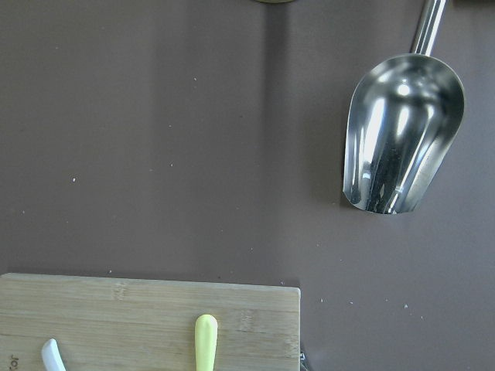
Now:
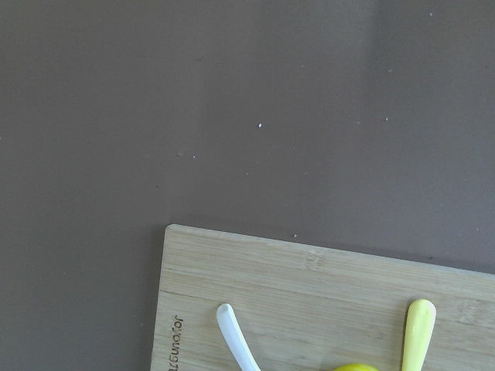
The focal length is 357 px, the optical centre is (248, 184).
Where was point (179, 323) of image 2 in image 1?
[15, 362]
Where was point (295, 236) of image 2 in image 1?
[110, 271]
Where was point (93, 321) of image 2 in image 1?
out of view
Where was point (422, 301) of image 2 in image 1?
[205, 315]
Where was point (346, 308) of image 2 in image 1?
[150, 330]
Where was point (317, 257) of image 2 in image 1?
[122, 288]
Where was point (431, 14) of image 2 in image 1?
[194, 78]
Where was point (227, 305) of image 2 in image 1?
[52, 340]
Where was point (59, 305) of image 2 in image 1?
out of view
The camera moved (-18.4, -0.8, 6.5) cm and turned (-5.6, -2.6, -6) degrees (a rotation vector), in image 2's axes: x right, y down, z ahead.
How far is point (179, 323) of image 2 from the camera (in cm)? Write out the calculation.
In image 1: (15, 362)
Lens distortion: small
Without the rotation = (15, 362) rotated by (5.6, 2.6, 6) degrees = (31, 294)
Parallax in x = 31 − 179 = -148 px
Pixels from centre = 31 − 248 = -217 px
Depth = (focal length × move right − pixels from centre × move ahead) ÷ parallax = (357 × (-18.4) − (-217) × 6.5) ÷ (-148) = (-6568.8 − (-1410.5)) ÷ (-148) = -5158.3 ÷ (-148) = 34.9 cm
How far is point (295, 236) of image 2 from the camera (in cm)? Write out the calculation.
In image 1: (110, 271)
Lens distortion: small
Without the rotation = (110, 271) rotated by (5.6, 2.6, 6) degrees = (124, 220)
Parallax in x = 124 − 295 = -171 px
Pixels from centre = 124 − 248 = -124 px
Depth = (focal length × move right − pixels from centre × move ahead) ÷ parallax = (357 × (-18.4) − (-124) × 6.5) ÷ (-171) = (-6568.8 − (-806)) ÷ (-171) = -5762.8 ÷ (-171) = 33.7 cm
